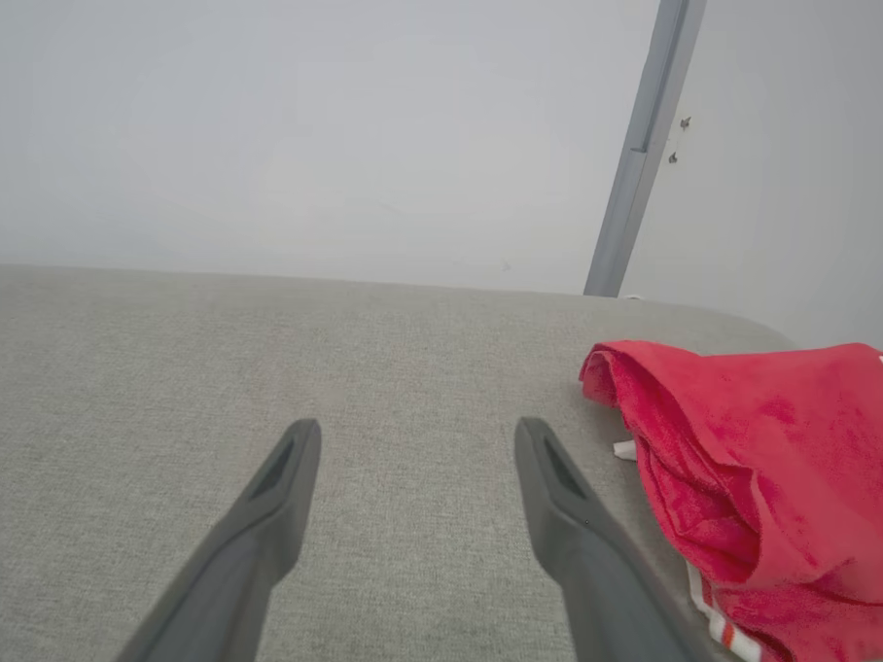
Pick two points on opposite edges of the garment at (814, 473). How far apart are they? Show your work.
Actual size ≈ 14.4 cm
Edges: (781, 352), (867, 660)
Size in pixels = sqrt((867 - 781)^2 + (660 - 352)^2) = 320 px
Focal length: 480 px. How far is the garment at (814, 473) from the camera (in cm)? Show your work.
Depth = focal length * actual size / size in pixels = 480 * 14.4 / 320 = 21.6 cm
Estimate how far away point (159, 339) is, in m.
0.332
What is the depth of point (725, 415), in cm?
22.2
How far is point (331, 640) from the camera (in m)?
0.180
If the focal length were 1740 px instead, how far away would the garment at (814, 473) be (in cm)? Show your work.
Depth = focal length * actual size / size in pixels = 1740 * 14.4 / 320 = 78.3 cm
